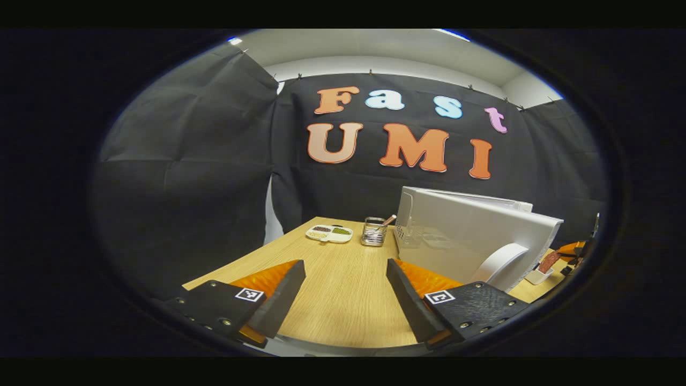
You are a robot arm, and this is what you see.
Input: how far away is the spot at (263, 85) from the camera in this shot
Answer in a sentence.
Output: From the look of it, the spot at (263, 85) is 918 millimetres from the camera.
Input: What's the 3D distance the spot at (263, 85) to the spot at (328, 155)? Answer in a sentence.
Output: The spot at (263, 85) and the spot at (328, 155) sit about 833 millimetres from each other.
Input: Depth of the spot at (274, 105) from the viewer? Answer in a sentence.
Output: The range from the camera to the spot at (274, 105) is 1088 millimetres.
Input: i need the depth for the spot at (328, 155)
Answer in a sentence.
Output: Seen from the camera, the spot at (328, 155) lies at a depth of 963 millimetres.
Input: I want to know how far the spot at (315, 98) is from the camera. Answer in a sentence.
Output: The camera's distance to the spot at (315, 98) comes out to 1017 millimetres.
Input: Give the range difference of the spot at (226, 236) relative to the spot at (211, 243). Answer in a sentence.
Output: From the viewpoint, the spot at (226, 236) is farther than the spot at (211, 243) by approximately 109 millimetres.
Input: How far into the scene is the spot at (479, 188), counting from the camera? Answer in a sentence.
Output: The estimated depth of the spot at (479, 188) from the camera is 739 millimetres.
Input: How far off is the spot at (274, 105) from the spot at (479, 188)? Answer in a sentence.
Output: As the crow flies, the spot at (479, 188) to the spot at (274, 105) is 1547 millimetres.
